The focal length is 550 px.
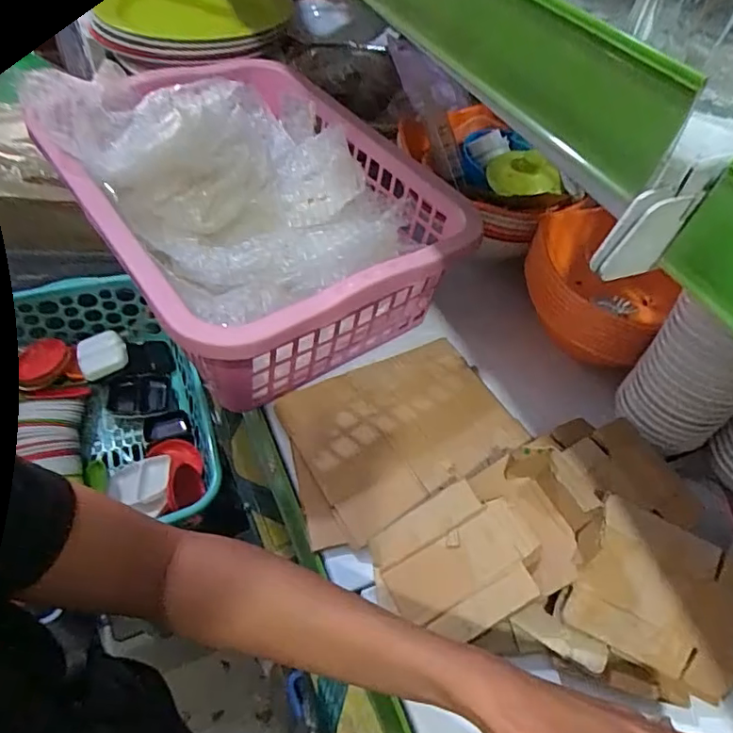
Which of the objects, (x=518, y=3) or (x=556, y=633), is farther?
(x=556, y=633)

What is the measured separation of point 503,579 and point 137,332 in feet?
2.676

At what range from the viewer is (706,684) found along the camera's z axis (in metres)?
0.396

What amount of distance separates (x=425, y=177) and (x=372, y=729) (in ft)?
1.739

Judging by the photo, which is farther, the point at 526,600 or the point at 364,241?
the point at 364,241

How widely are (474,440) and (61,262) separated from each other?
758 mm

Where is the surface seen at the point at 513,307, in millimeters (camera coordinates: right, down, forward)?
(170, -68, 641)

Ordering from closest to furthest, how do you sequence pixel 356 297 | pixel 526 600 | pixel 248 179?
pixel 526 600 < pixel 356 297 < pixel 248 179

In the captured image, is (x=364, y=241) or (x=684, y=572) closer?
(x=684, y=572)

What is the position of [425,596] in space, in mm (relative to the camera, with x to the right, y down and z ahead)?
(44, 173, 414)

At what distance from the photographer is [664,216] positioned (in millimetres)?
193

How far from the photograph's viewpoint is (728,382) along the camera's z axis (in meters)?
0.447

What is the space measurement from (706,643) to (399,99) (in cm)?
68.6

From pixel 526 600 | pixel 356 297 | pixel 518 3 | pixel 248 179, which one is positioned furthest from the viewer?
pixel 248 179

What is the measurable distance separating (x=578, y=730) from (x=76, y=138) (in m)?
0.619

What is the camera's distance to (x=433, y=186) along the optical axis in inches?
22.46

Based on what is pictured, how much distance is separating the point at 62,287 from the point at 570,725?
3.013 ft

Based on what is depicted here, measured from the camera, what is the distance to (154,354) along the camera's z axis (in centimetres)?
100.6

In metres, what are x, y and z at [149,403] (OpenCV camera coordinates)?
(-0.372, 0.064, 0.945)

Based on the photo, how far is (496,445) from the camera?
0.521 meters

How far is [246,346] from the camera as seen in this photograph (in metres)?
0.398

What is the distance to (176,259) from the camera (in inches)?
20.29

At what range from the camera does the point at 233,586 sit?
36.9cm
